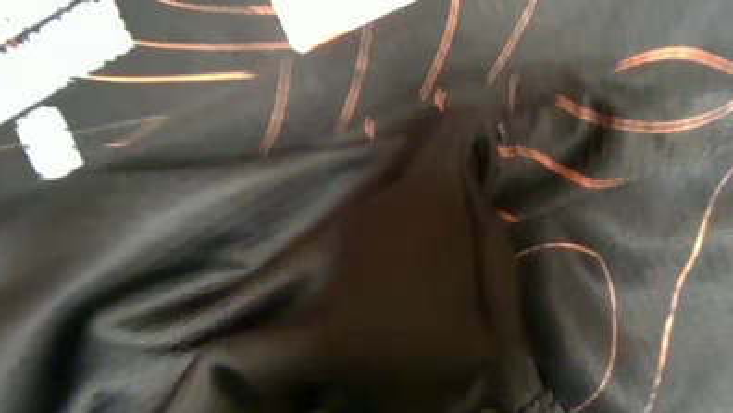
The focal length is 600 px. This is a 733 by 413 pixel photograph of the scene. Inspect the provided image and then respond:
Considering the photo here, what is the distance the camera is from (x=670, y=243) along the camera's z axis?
0.11 meters

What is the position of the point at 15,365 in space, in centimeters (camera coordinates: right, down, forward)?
(-7.3, 3.3, 13.0)

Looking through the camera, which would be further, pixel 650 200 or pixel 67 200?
pixel 67 200

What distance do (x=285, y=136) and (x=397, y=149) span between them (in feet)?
0.07

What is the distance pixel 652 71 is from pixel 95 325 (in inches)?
4.77

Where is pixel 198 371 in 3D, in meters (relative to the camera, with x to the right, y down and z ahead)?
(-0.034, 0.034, 0.125)

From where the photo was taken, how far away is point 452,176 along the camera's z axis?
11.3 cm

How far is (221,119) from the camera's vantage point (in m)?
0.12

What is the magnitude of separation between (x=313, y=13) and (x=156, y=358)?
0.254 feet

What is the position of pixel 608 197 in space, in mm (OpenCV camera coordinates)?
(45, -2, 109)

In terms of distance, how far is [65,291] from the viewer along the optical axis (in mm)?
128

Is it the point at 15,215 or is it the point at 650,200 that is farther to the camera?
the point at 15,215

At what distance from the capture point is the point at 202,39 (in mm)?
124

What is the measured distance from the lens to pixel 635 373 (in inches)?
4.41

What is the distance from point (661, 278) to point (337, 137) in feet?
0.22

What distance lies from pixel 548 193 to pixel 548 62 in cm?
2.4

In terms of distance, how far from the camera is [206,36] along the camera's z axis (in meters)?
0.12

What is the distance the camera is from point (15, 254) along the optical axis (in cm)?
13.4

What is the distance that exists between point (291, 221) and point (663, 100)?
0.243ft

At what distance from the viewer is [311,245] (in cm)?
12.1
